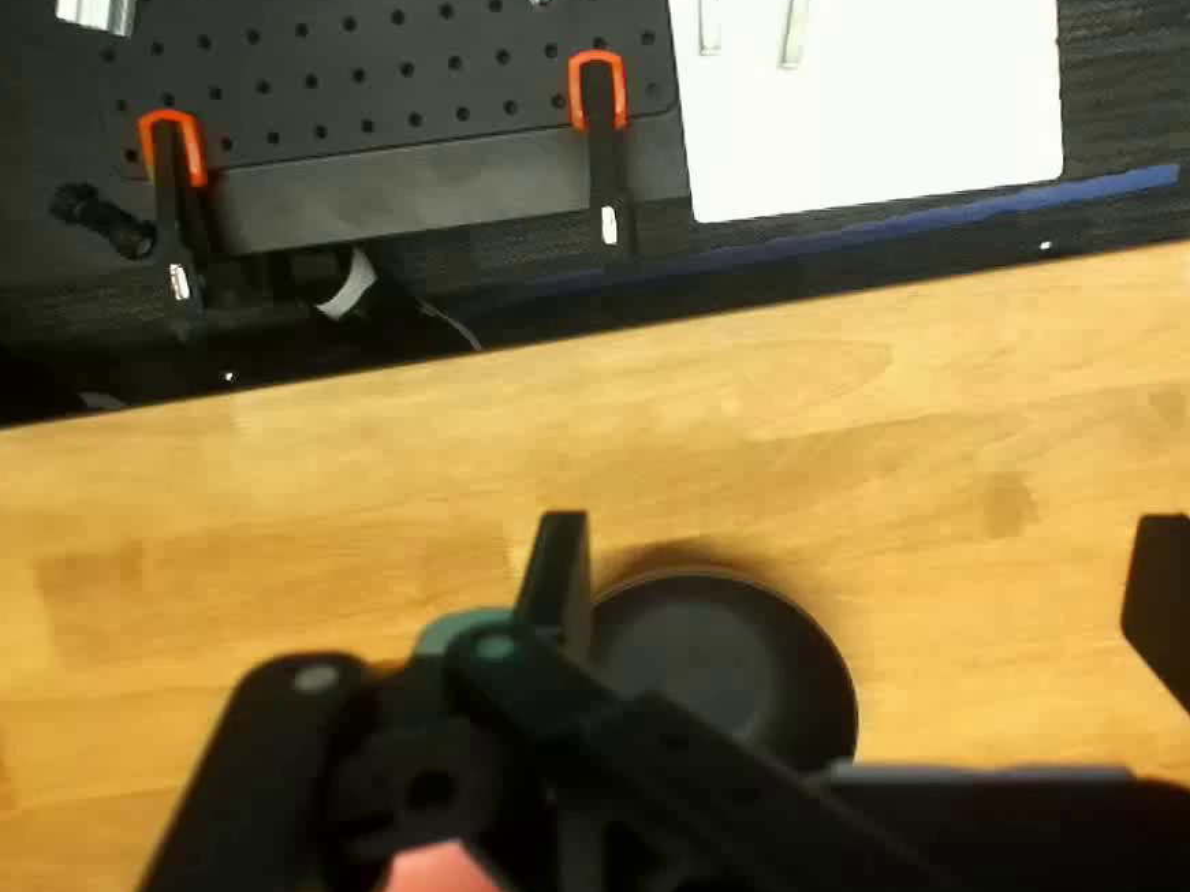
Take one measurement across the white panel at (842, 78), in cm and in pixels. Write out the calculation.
True span ≈ 20.0 cm
Edges: (679, 85), (1059, 71)
Span in pixels = √((1059 − 679)² + (85 − 71)²) = 380 px
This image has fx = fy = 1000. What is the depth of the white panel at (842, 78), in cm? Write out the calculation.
Depth = focal length × true span ÷ span in pixels = 1000 × 20.0 ÷ 380 = 52.6 cm
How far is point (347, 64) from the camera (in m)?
0.525
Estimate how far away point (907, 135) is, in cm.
53.5
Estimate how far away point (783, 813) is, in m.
0.081
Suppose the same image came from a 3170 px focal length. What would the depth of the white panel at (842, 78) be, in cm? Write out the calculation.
Depth = focal length × true span ÷ span in pixels = 3170 × 20.0 ÷ 380 = 166.8 cm
